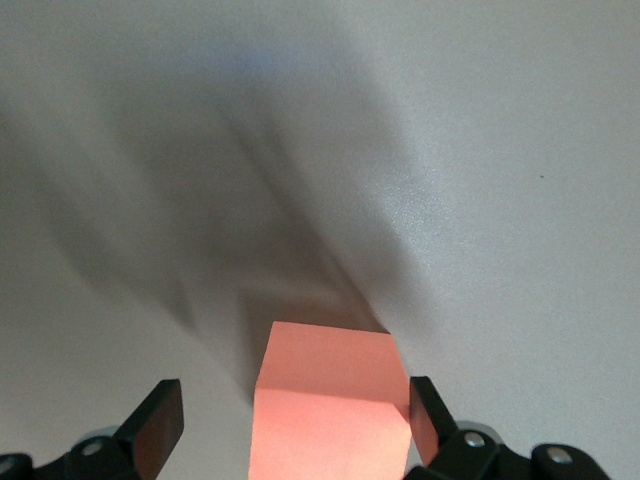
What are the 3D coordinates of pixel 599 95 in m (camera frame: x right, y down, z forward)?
(0.123, -0.065, 0.170)

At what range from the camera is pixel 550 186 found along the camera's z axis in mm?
180

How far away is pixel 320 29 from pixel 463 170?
89 millimetres

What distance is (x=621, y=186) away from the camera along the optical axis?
0.179m

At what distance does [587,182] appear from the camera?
17.9 cm

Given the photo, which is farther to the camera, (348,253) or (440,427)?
(348,253)

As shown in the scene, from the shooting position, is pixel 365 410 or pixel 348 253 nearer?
pixel 365 410

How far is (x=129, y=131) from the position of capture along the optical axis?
178mm

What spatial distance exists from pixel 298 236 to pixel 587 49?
5.94 inches

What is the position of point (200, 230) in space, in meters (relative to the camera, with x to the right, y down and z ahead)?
(-0.059, -0.005, 0.188)

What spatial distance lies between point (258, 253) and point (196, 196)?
0.040m

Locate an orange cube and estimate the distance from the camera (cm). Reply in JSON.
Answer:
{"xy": [330, 410], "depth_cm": 14.2}

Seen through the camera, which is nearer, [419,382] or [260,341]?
[419,382]

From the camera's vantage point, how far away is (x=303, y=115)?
174 mm

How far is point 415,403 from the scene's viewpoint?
13.8 cm

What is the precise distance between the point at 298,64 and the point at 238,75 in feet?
0.089

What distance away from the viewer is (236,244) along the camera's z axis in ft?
0.622

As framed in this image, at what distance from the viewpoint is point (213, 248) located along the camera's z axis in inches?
7.49
